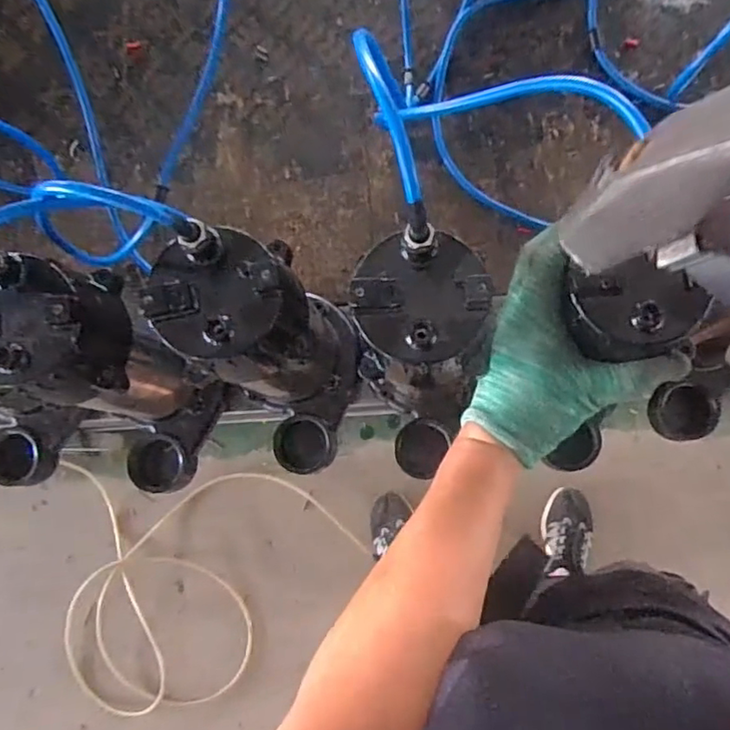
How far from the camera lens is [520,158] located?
0.612m

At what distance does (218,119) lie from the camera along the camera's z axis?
2.171ft

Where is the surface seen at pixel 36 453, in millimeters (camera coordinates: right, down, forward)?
(-316, 89, 597)

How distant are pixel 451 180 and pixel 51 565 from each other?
145.1 centimetres

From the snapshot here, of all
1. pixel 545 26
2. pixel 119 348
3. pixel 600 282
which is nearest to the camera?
pixel 600 282

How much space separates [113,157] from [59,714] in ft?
5.309

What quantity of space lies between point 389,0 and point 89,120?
13.24 inches

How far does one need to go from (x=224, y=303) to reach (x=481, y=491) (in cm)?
20.0

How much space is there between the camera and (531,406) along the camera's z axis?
0.377 m

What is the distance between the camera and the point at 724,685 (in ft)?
0.901

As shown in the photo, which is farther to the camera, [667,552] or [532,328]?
[667,552]

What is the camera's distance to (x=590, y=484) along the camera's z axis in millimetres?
1361

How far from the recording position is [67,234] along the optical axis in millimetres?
628

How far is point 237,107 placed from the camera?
663 mm

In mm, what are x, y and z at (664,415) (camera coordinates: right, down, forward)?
(275, 47, 520)

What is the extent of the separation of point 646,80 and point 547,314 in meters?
0.398

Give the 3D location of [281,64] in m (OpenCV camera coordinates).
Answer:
(-0.085, -0.317, 0.669)

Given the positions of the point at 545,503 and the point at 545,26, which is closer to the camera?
the point at 545,26

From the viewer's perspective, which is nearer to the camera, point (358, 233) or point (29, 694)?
point (358, 233)

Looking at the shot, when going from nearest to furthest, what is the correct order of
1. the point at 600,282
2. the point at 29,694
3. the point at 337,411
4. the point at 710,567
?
the point at 600,282
the point at 337,411
the point at 710,567
the point at 29,694

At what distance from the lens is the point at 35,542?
151.0 cm

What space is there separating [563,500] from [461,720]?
113.5cm

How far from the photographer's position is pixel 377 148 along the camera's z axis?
2.102 feet
